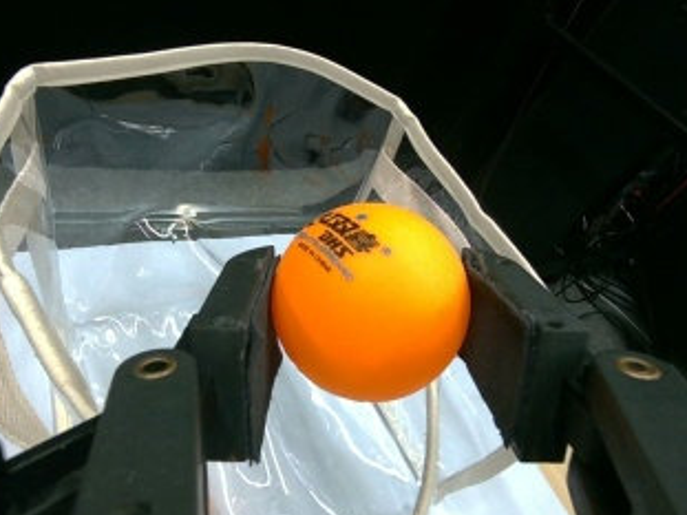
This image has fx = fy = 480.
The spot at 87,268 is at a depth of 0.38 m.
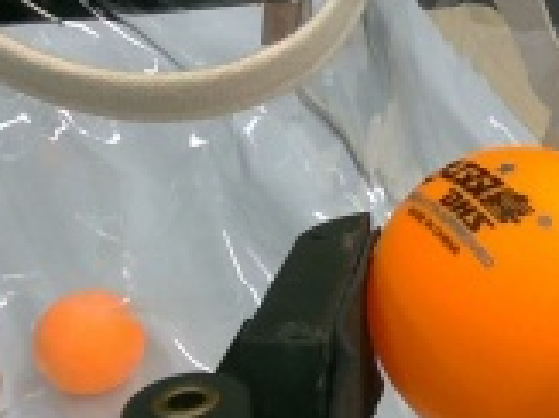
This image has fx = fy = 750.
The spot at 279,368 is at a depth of 0.06 m.
